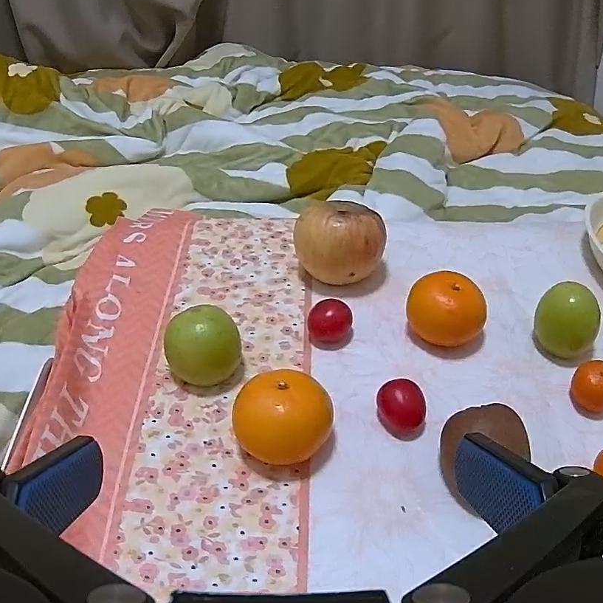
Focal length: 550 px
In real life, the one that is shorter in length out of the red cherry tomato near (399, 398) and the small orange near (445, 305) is the red cherry tomato.
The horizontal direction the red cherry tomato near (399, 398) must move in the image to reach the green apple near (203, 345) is left.
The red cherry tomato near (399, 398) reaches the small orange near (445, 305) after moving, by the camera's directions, 40 mm right, 58 mm up and 37 mm forward.
